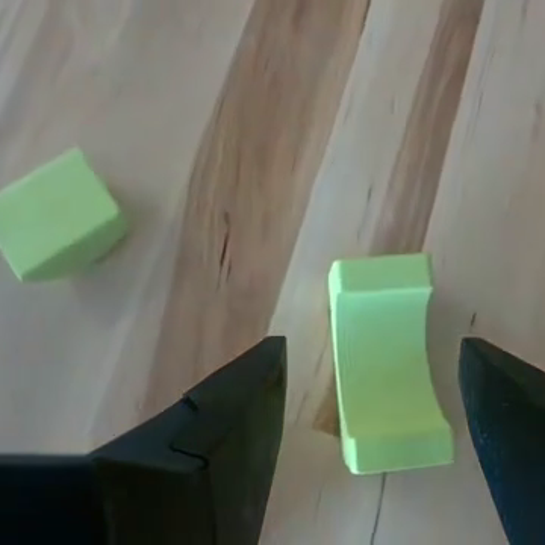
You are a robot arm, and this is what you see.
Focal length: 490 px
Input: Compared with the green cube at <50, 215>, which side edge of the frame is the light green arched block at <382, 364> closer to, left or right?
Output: right
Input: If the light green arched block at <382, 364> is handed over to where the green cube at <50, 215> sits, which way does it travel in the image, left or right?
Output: left
